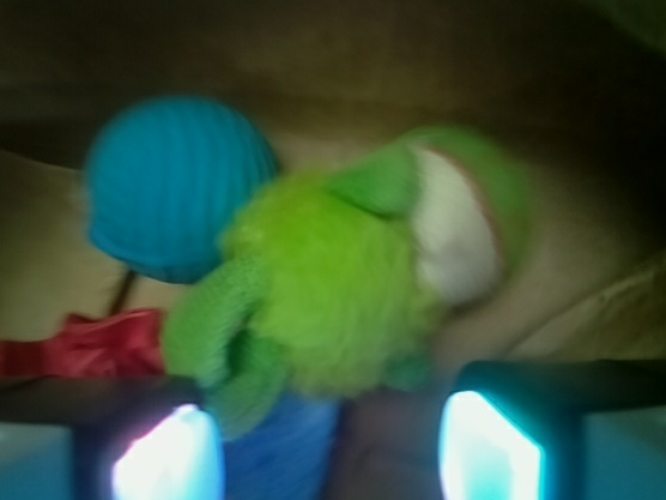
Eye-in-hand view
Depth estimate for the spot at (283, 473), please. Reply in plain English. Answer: Approximately 76 millimeters.
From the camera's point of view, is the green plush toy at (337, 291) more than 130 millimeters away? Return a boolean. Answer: false
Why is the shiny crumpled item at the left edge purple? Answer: It's red, not purple.
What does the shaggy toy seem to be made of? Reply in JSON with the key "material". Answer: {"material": "plush fabric"}
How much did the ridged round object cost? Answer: Can't tell from the photo.
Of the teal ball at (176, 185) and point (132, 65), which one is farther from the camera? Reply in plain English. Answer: Point (132, 65), it's more distant.
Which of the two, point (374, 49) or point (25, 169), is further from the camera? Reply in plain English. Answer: I think point (25, 169).
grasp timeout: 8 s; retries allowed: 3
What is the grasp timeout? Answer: The grasp timeout is 8 s.
